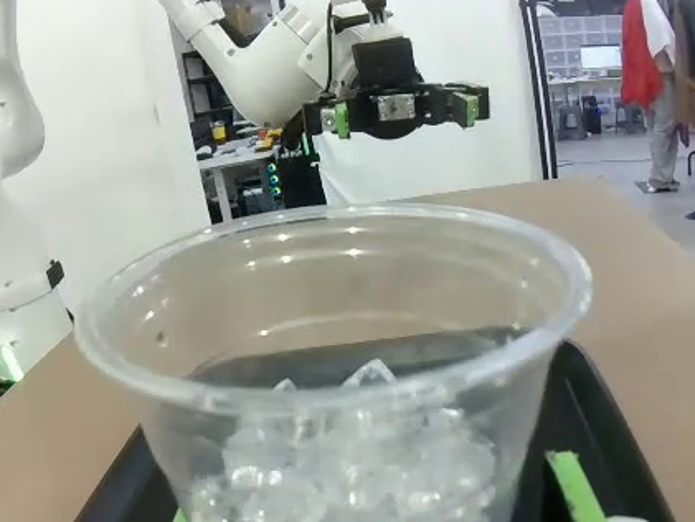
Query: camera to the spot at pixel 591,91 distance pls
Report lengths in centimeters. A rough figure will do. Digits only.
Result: 543
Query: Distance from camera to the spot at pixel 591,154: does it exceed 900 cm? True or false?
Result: False.
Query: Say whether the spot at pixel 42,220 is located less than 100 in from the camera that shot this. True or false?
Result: True.
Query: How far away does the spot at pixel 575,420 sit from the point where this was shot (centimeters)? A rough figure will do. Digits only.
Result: 28
